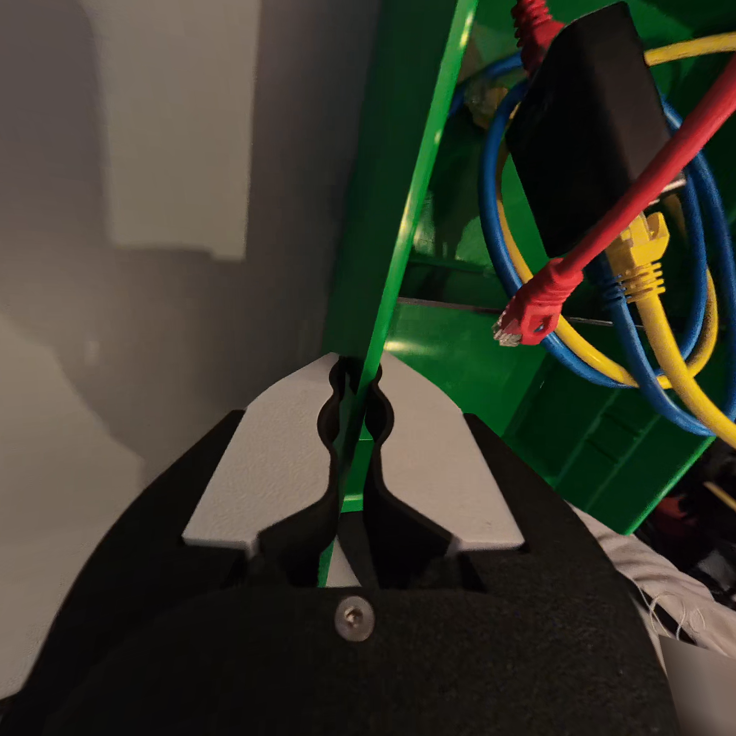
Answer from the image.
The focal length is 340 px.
Prompt: The surface at (239, 274) vs the surface at (703, 500), which is nearer the lens?
Response: The surface at (239, 274)

Prompt: The surface at (127, 286) vs the surface at (252, 467), which is nearer the lens?
Response: The surface at (252, 467)

Prompt: The surface at (719, 614) vs the surface at (384, 151), which is nearer the lens?
Response: The surface at (384, 151)

Prompt: what is distance of the surface at (409, 492) to the camera
Answer in centimetres.
Response: Approx. 7.2 cm

